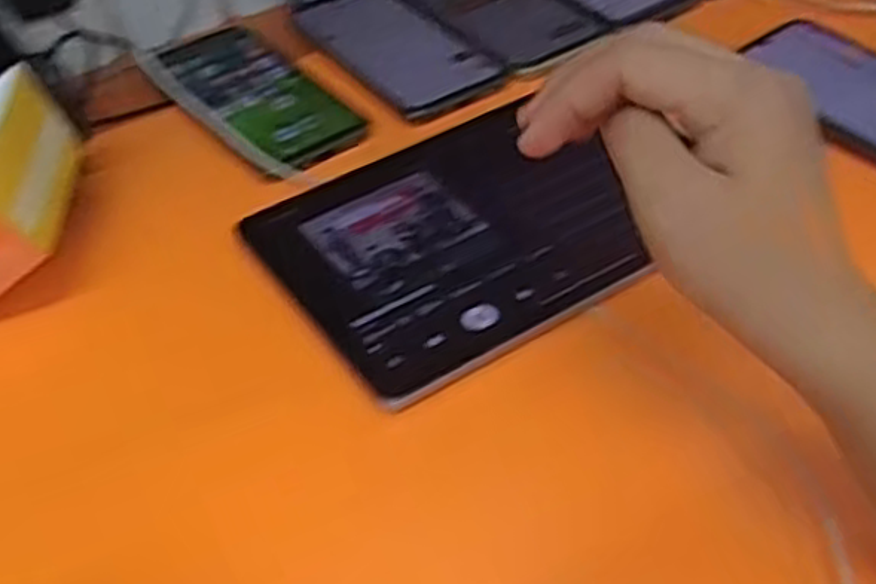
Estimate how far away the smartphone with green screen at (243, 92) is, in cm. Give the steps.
Edge pixels: (145, 58), (367, 134)
Physical size ≈ 15.0 cm
Apparent size = √((367 − 145)² + (134 − 58)²) = 235 px
Focal length ≈ 920 px
Depth = focal length × physical size / apparent size = 920 × 15.0 / 235 = 58.7 cm
